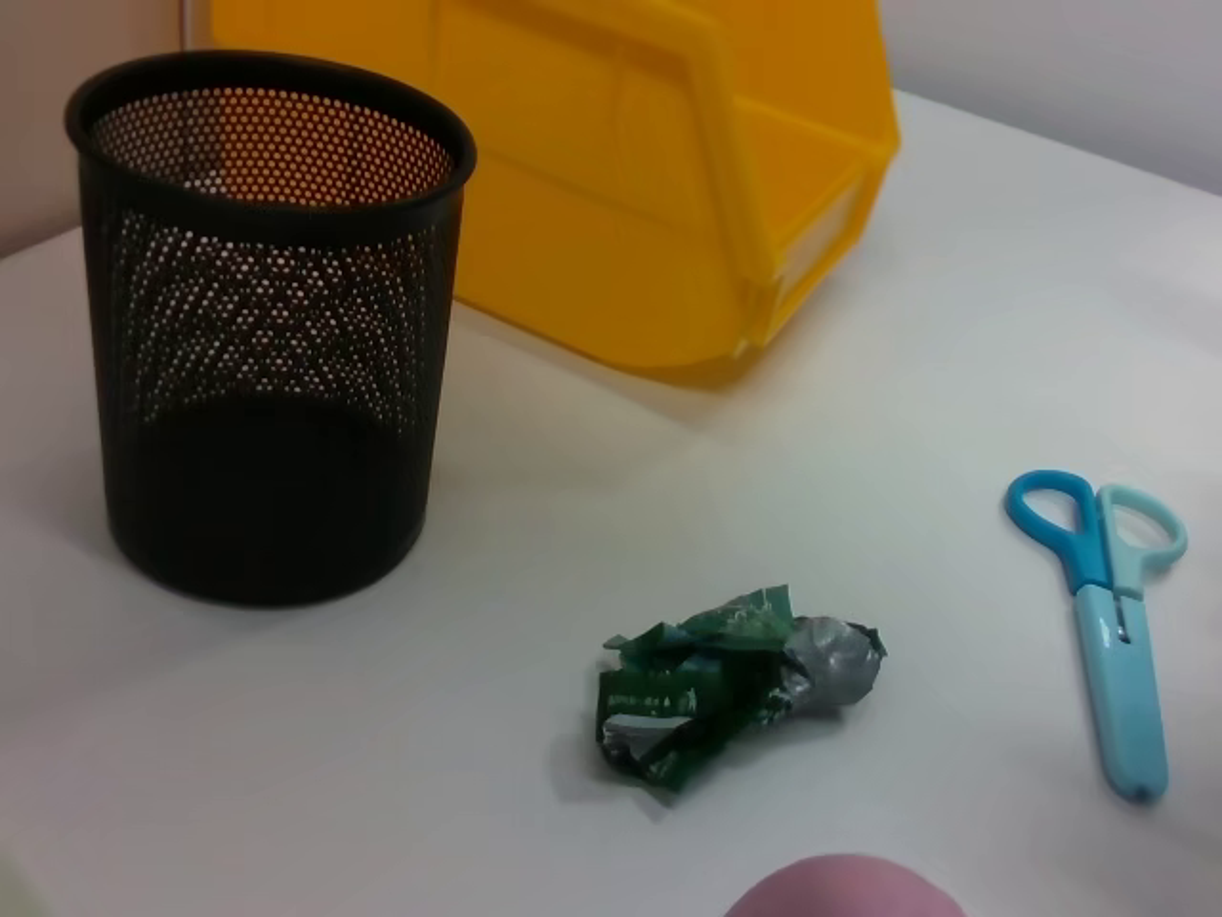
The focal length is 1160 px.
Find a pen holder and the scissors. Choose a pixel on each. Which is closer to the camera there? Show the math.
Pen holder: pixel (270, 344), depth ≈ 23.8 cm
Scissors: pixel (1112, 612), depth ≈ 32.3 cm
Depths: 23.8 < 32.3
Closer: pen holder
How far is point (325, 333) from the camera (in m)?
0.240
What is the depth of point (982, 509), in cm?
36.5
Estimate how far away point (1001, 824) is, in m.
0.266
